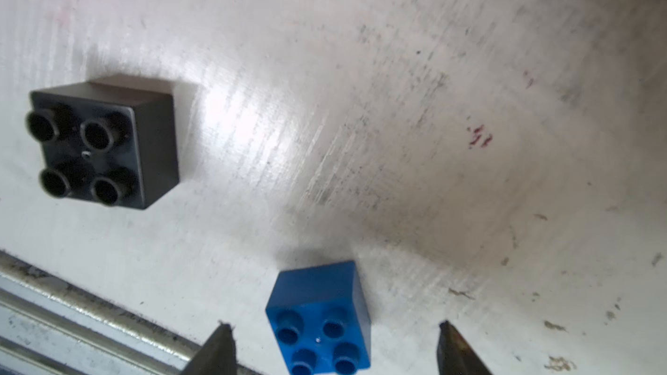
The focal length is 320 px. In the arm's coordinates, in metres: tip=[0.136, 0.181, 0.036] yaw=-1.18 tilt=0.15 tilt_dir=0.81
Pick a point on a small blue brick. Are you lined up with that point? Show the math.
Small blue brick: at (320, 320)
Where the gripper would land: (342, 311)
Gap right in the picture ≈ -0.008 m
Gap up in the picture ≈ -0.003 m
Picture right, in the arm's axes = (cos(yaw), sin(yaw)) = (cos(-1.18), sin(-1.18)) = (0.381, -0.925)
Picture up, in the arm's axes = (-sin(yaw), cos(yaw)) = (0.925, 0.381)
Move = gap right × picture right + gap up × picture up = -0.008 × (0.381, -0.925) + (-0.003) × (0.925, 0.381) = (-0.006, 0.006) m
Goal = tip + move = (0.136, 0.181) + (-0.006, 0.006) = (0.130, 0.187) m
Distance to move = √((-0.006)² + 0.006²) = 0.008 m
Lined up (within 0.02 m)? 0.008 < 0.02, so yes
